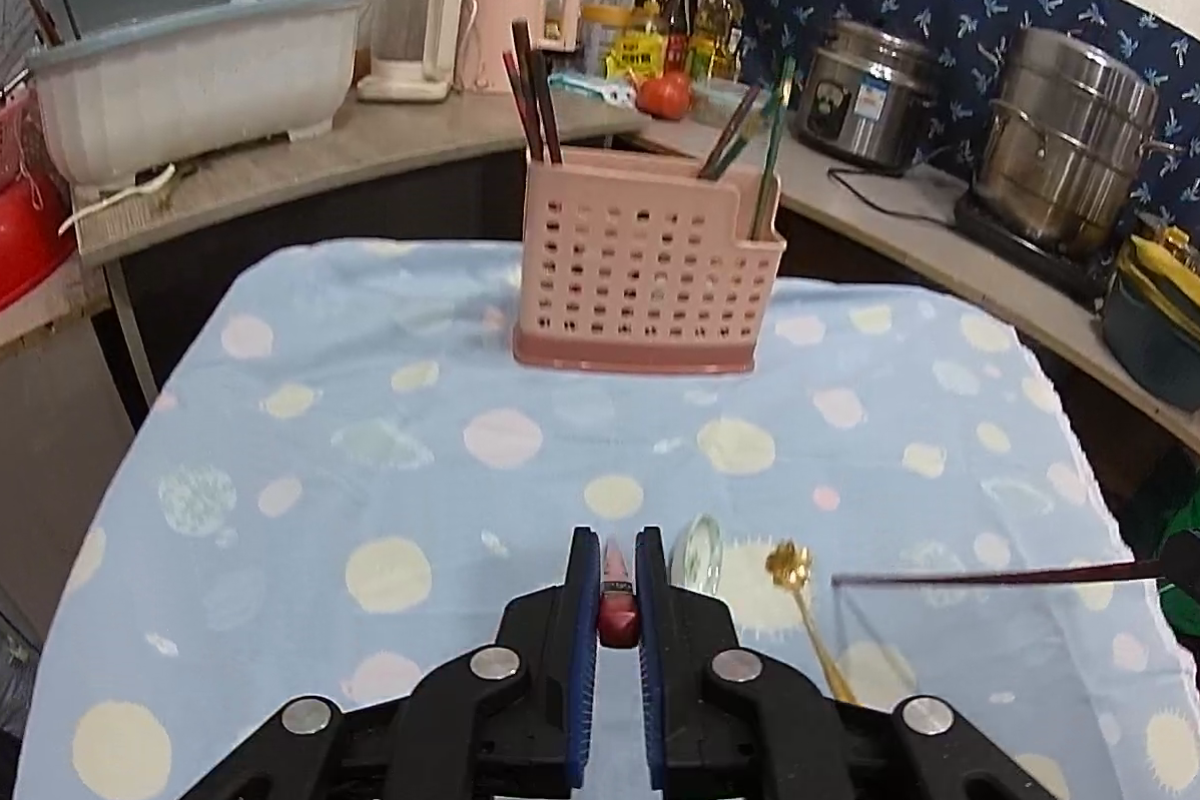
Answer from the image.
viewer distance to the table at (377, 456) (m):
0.353
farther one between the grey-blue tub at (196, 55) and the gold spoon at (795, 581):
grey-blue tub
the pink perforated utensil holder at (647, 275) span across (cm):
18.2
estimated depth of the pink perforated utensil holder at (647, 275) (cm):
41.7
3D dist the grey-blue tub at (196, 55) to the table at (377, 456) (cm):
48.2
